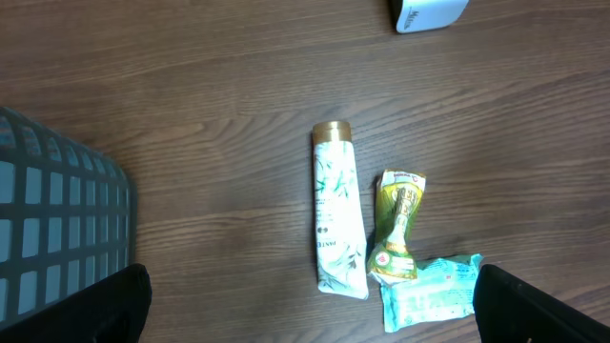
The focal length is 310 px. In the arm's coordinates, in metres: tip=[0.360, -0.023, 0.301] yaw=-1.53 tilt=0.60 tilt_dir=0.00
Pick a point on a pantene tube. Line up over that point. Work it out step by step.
Pantene tube: at (339, 228)
Spot straight below the gripper: (297, 232)
Offset right in the picture ≈ 0.048 m
Offset up in the picture ≈ 0.008 m
Picture right, in the arm's axes = (cos(yaw), sin(yaw)) = (cos(-1.53), sin(-1.53)) = (0.041, -0.999)
Picture up, in the arm's axes = (-sin(yaw), cos(yaw)) = (0.999, 0.041)
Move = offset right × picture right + offset up × picture up = 0.048 × (0.041, -0.999) + 0.008 × (0.999, 0.041) = (0.010, -0.048) m
Target = tip + move = (0.360, -0.023) + (0.010, -0.048) = (0.370, -0.071) m
Distance to move = √(0.010² + (-0.048)²) = 0.049 m
Lined up already (within 0.02 m)? 0.049 ≥ 0.02, so no
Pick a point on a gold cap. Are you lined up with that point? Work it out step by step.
Gold cap: at (331, 131)
Spot straight below the gripper: (297, 232)
Offset right in the picture ≈ 0.039 m
Offset up in the picture ≈ 0.123 m
Picture right, in the arm's axes = (cos(yaw), sin(yaw)) = (cos(-1.53), sin(-1.53)) = (0.041, -0.999)
Picture up, in the arm's axes = (-sin(yaw), cos(yaw)) = (0.999, 0.041)
Move = offset right × picture right + offset up × picture up = 0.039 × (0.041, -0.999) + 0.123 × (0.999, 0.041) = (0.124, -0.034) m
Target = tip + move = (0.360, -0.023) + (0.124, -0.034) = (0.484, -0.057) m
Distance to move = √(0.124² + (-0.034)²) = 0.129 m
Lined up (within 0.02 m)? 0.129 ≥ 0.02, so no
